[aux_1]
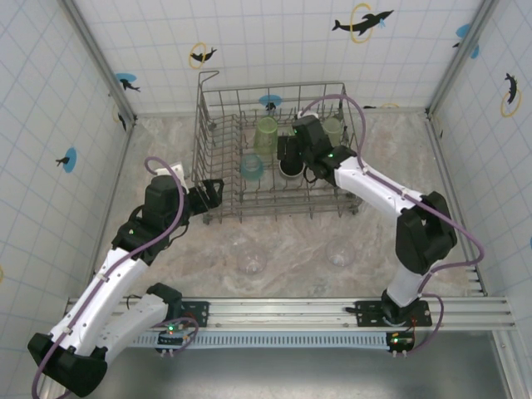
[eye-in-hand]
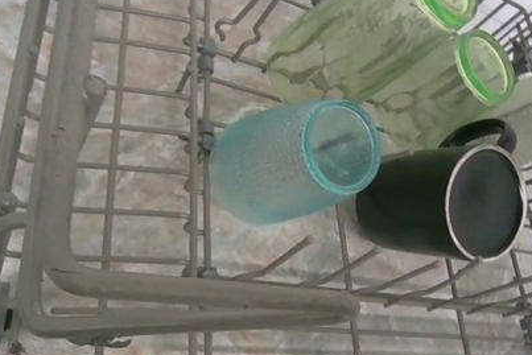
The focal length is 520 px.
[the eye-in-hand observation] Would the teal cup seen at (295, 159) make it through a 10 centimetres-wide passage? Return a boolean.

true

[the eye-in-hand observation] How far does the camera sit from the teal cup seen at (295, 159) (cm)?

27.6 centimetres

